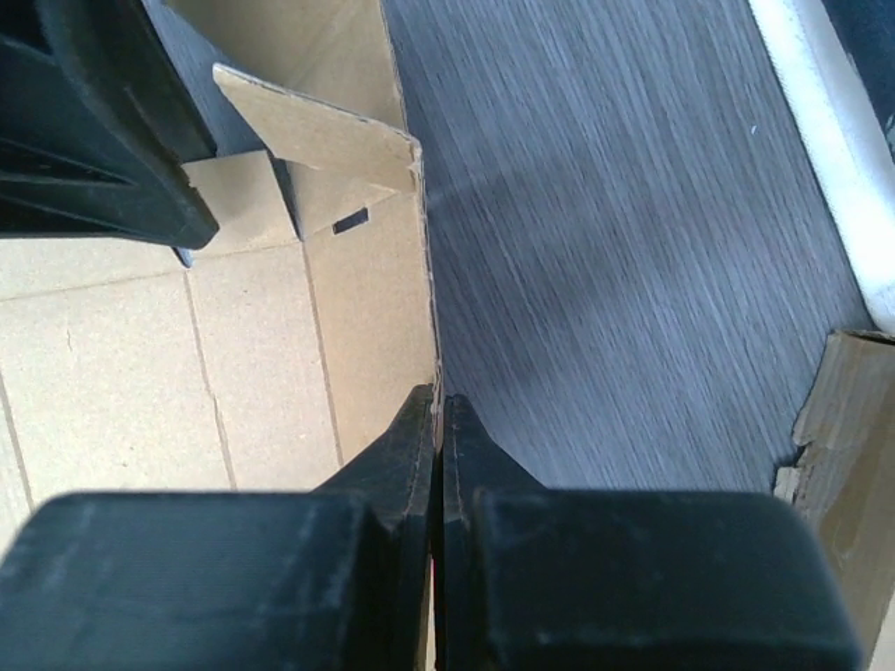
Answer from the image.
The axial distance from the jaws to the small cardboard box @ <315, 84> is 11.8 cm.
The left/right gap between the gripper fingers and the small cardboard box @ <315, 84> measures 4.7 cm left.
